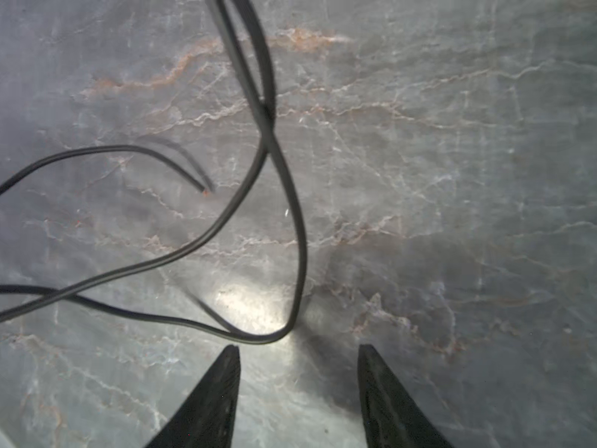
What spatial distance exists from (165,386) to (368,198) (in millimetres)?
146

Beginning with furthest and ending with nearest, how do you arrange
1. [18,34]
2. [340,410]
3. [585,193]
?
1. [18,34]
2. [340,410]
3. [585,193]

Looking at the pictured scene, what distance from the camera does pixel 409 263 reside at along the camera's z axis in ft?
0.350

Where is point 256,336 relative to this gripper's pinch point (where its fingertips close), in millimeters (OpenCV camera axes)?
(-20, 5, 31)

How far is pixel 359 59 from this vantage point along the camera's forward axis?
0.376 feet

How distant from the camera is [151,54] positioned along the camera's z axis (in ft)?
0.503

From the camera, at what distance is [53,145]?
180 mm

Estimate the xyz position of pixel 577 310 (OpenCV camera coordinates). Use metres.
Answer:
(0.099, 0.029, 0.090)

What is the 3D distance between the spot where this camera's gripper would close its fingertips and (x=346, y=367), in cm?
3.1

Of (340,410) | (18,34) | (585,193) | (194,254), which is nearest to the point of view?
(585,193)

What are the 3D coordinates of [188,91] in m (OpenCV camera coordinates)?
(-0.064, -0.073, 0.144)

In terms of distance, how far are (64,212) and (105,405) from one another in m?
0.121

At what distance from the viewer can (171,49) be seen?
0.488 ft

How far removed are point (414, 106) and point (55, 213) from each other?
0.236m

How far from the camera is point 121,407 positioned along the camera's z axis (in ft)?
0.503

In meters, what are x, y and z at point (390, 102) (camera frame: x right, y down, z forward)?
(0.041, -0.051, 0.110)

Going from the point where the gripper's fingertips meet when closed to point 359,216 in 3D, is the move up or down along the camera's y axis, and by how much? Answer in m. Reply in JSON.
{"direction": "up", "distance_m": 0.051}

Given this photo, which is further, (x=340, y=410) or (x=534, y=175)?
(x=340, y=410)

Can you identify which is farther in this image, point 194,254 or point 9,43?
point 9,43

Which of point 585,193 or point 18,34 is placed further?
point 18,34

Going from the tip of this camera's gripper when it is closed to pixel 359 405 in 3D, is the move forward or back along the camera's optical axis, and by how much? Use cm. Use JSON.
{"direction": "back", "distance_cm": 2.5}

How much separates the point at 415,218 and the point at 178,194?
125mm

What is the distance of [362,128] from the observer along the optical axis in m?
0.113

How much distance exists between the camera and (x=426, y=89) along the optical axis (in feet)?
0.347

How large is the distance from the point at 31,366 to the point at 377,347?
0.238 metres

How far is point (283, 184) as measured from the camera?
0.409ft

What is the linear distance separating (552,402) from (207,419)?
0.118m
